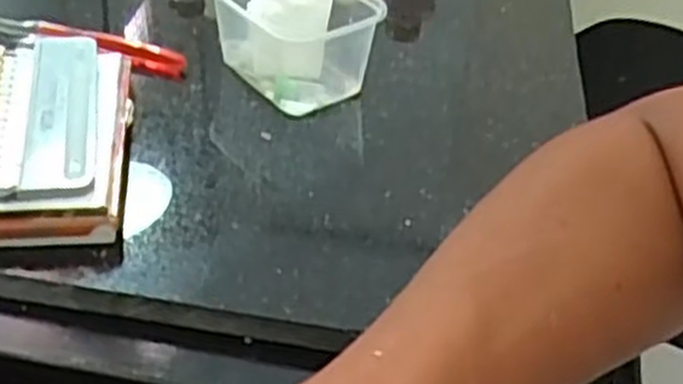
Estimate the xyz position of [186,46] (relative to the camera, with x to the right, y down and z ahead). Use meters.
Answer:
(-0.106, -0.100, 0.595)

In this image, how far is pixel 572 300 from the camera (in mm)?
349

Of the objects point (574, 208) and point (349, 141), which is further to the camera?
point (349, 141)

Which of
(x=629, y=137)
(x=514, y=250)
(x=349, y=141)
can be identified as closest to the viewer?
(x=514, y=250)

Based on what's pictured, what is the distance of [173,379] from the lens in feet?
1.44

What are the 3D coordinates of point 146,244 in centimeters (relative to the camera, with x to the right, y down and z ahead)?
(-9.9, 2.7, 44.4)

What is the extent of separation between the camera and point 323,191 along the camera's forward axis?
1.582 feet

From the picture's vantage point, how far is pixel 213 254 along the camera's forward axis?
43.8 cm

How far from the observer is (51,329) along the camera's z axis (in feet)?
1.43

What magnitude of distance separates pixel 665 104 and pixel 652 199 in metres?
0.07

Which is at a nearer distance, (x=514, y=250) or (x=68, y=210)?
(x=514, y=250)

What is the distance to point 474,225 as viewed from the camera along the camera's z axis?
15.03 inches

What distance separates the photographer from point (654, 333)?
0.38 metres

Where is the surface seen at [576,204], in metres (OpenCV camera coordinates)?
(0.097, 0.005, 0.378)

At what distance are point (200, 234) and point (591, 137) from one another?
195 mm

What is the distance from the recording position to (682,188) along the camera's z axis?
15.13 inches

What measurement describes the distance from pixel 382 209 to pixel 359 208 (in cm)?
1.2

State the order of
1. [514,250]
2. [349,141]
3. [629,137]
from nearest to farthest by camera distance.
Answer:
[514,250] < [629,137] < [349,141]

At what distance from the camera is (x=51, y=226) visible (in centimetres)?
42.7

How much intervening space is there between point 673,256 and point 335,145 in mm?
203

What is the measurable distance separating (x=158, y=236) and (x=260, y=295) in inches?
2.66

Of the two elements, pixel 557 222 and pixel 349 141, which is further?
pixel 349 141

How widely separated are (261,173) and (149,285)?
3.99 inches
